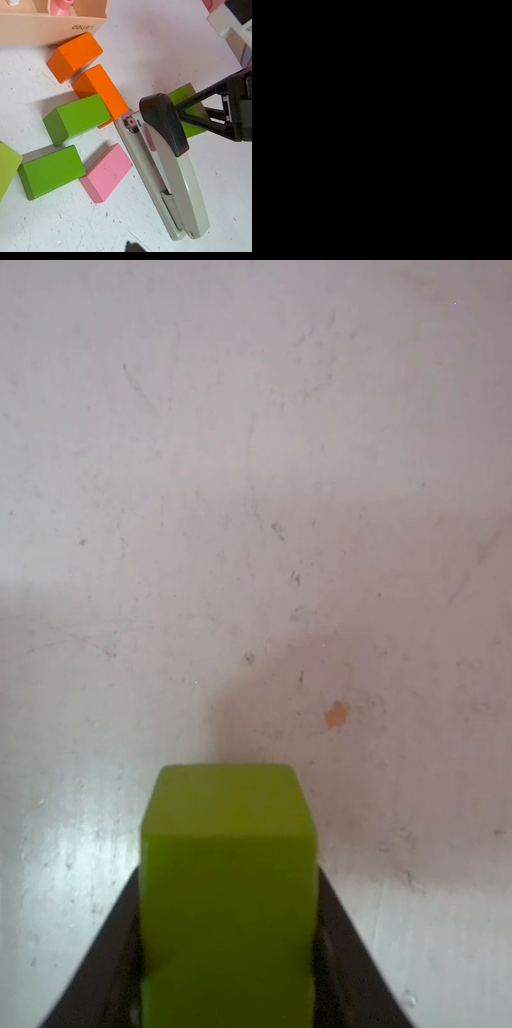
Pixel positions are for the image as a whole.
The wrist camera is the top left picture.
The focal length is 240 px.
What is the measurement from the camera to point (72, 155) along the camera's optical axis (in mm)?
223

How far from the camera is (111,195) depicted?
258mm

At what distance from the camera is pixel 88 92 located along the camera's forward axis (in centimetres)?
26.5

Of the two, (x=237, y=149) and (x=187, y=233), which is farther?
(x=237, y=149)

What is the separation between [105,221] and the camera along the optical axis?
0.242 meters

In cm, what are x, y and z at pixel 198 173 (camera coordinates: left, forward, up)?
(-8.9, 37.8, -6.1)

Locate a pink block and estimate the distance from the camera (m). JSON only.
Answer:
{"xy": [106, 172], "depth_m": 0.246}

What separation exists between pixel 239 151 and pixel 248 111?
19.9 centimetres

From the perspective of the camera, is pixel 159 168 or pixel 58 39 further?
pixel 159 168

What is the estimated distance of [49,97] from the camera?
24.5 centimetres

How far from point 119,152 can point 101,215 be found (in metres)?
0.064

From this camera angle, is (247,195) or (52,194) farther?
(247,195)

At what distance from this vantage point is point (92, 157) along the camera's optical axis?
25.9 centimetres

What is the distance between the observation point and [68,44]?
0.251 meters

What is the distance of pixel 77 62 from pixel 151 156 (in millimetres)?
136

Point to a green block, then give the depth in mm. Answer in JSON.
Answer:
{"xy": [50, 171], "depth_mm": 201}

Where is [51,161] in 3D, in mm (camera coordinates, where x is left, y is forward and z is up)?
(65, 205, -30)

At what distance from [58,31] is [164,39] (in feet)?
0.826

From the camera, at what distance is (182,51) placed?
0.485m
